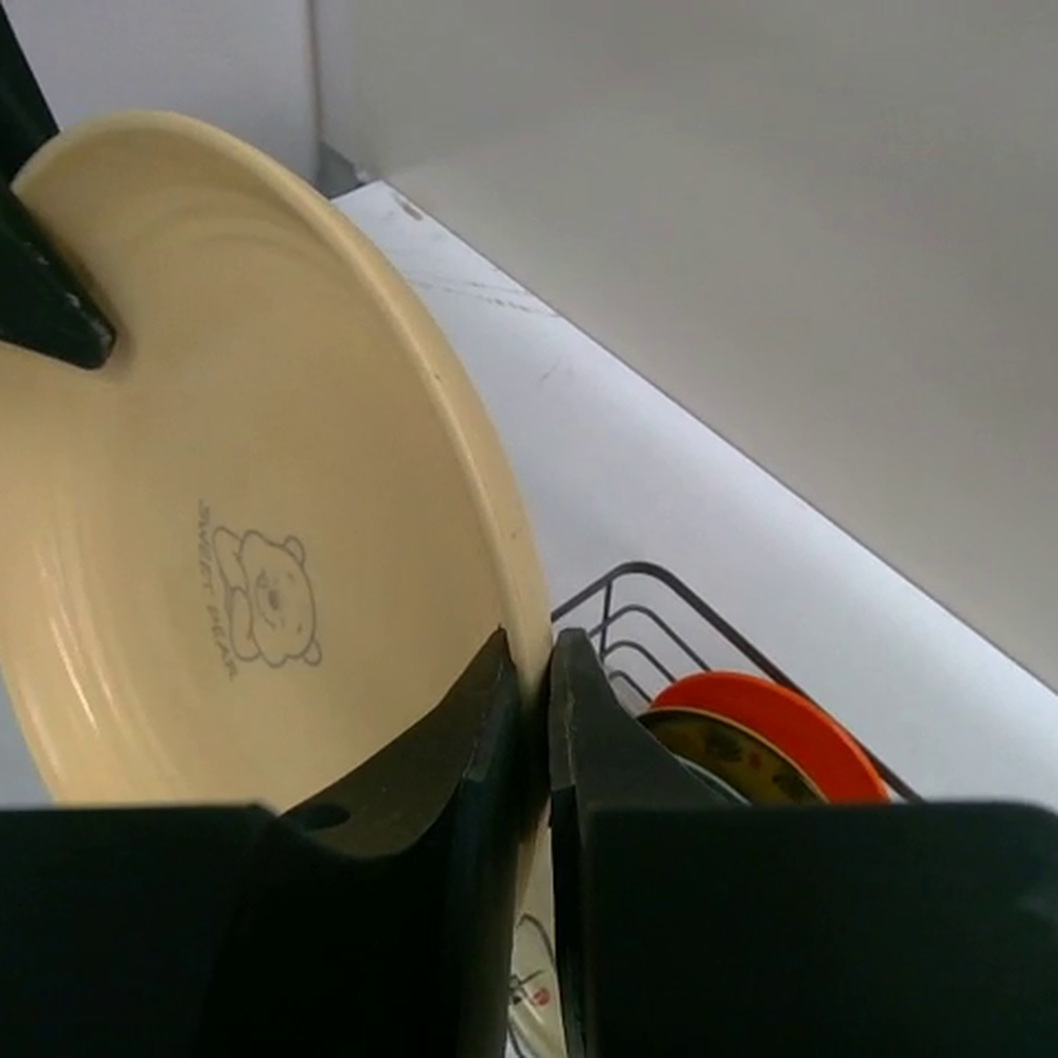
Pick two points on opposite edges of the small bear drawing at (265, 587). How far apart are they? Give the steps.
Physical span ≈ 3.2 cm
Edges: (255, 531), (280, 664)
Apparent span = √((280 - 255)² + (664 - 531)²) = 135 px
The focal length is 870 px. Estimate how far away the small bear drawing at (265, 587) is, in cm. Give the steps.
Depth = focal length · physical span / apparent span = 870 · 3.2 / 135 = 20.6 cm
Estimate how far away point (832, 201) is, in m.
0.515
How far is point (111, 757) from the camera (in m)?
0.236
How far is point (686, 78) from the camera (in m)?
0.541
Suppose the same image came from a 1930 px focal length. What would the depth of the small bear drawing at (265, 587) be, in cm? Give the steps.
Depth = focal length · physical span / apparent span = 1930 · 3.2 / 135 = 45.7 cm
